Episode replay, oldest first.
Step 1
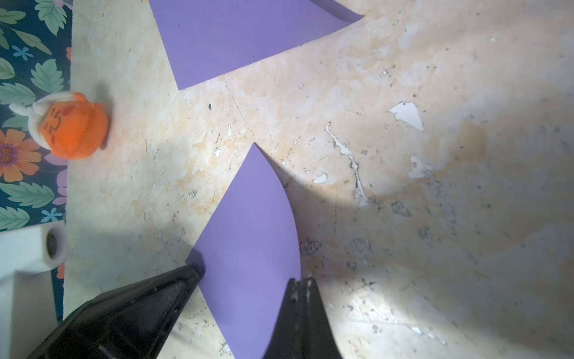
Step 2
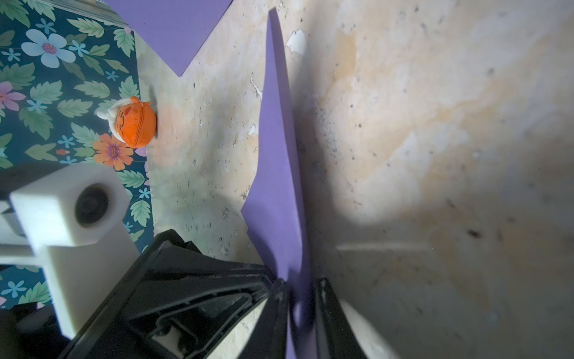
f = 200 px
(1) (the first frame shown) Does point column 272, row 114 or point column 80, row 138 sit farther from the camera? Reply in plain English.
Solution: Point column 80, row 138 sits farther back.
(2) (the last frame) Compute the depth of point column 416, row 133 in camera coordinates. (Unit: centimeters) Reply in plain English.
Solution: About 7.0 cm.
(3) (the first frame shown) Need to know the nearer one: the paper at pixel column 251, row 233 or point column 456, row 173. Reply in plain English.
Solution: Point column 456, row 173, it seems.
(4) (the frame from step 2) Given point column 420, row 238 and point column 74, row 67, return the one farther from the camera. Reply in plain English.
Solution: Farther: point column 74, row 67
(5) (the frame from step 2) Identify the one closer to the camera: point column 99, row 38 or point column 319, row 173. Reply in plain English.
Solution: That would be point column 319, row 173.
